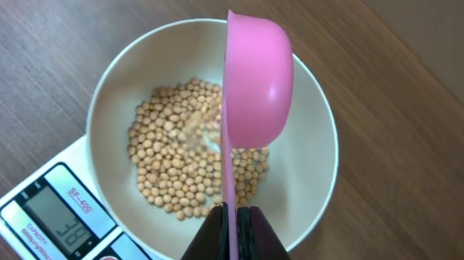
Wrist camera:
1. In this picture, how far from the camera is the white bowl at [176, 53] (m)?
It's roughly 0.233 m from the lens.
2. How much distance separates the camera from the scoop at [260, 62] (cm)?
Depth: 12.0 cm.
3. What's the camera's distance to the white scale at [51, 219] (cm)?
I'd estimate 22.3 cm.
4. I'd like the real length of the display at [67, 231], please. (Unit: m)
Roughly 0.050 m.
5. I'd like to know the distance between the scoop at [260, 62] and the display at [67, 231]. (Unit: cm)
They're about 20.2 cm apart.
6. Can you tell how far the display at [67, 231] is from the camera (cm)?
Estimated at 22.4 cm.
